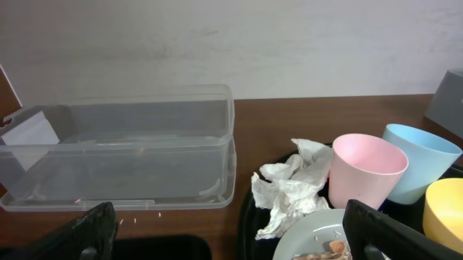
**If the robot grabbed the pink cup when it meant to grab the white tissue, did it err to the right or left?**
Right

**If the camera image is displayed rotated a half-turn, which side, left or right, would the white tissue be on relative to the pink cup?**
Right

